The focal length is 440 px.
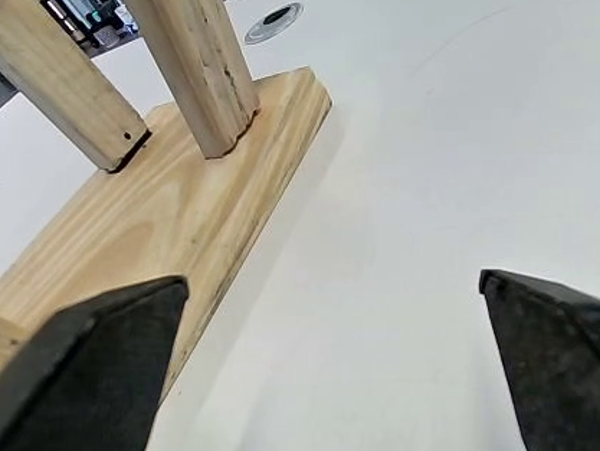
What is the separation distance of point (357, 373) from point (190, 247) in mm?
99

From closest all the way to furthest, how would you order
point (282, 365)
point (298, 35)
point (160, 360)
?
point (160, 360)
point (282, 365)
point (298, 35)

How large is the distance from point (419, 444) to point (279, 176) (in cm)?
14.7

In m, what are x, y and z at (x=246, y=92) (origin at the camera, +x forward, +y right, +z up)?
(0.246, -0.029, 0.072)

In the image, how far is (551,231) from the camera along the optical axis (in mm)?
137

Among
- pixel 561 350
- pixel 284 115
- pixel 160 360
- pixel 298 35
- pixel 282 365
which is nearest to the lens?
pixel 561 350

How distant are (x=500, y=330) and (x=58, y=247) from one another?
0.880 feet

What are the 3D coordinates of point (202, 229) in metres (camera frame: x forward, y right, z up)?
(0.207, -0.044, -0.002)

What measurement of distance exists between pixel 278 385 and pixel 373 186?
3.74 inches

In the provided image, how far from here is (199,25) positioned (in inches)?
8.48

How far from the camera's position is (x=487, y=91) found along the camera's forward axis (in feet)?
0.647

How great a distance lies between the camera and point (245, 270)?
8.22 inches

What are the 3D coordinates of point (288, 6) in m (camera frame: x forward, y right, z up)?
(0.415, -0.010, 0.203)

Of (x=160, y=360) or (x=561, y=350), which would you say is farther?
(x=160, y=360)

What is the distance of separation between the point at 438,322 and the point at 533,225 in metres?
0.047

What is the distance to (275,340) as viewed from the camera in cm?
17.1

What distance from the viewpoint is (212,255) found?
200 millimetres

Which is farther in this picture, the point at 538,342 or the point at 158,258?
the point at 158,258

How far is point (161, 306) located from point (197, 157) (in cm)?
17.7

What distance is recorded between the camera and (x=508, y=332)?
0.085 metres

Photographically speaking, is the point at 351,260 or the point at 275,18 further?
the point at 275,18

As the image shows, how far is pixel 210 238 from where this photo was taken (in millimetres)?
203

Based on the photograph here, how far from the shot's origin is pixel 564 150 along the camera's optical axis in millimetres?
154
